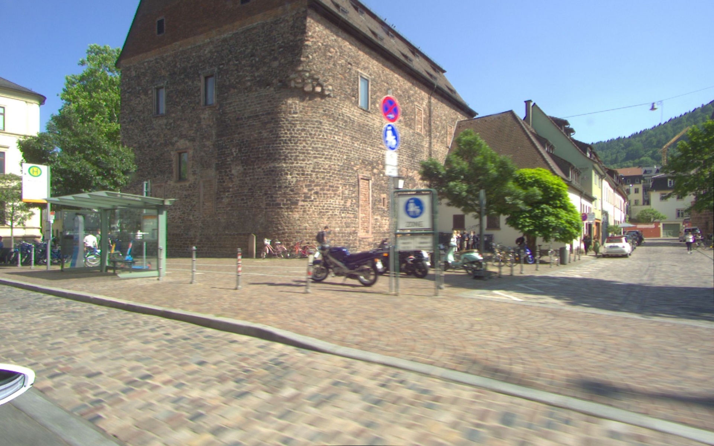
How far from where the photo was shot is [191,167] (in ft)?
81.2

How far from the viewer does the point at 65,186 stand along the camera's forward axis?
1517cm

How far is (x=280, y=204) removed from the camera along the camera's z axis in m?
21.5

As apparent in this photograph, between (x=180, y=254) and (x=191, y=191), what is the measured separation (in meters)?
4.23

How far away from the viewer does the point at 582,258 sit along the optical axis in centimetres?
2708

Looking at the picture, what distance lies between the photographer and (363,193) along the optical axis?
24576 millimetres

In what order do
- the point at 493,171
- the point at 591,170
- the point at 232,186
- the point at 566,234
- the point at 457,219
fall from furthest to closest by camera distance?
the point at 591,170
the point at 457,219
the point at 232,186
the point at 566,234
the point at 493,171

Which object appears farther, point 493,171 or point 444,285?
point 493,171

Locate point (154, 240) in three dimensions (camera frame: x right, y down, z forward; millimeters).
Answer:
(-6475, 326, 11670)

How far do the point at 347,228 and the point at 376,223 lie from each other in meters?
3.25

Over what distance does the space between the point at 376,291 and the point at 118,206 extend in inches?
389

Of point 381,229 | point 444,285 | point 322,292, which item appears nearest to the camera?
point 322,292

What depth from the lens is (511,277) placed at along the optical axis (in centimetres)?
1284

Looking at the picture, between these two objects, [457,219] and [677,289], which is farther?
[457,219]

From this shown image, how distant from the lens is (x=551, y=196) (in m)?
20.6

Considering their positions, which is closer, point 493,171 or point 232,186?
point 493,171

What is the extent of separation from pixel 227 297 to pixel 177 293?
138 centimetres

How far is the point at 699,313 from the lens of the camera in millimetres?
6964

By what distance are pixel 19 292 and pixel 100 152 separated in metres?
9.53

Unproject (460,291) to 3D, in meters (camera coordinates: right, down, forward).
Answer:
(2.47, 1.41, 8.72)

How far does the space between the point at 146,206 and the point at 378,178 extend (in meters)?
16.7

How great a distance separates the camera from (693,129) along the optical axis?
42995mm

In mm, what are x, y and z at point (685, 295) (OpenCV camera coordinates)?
(8314, 1608, 9266)
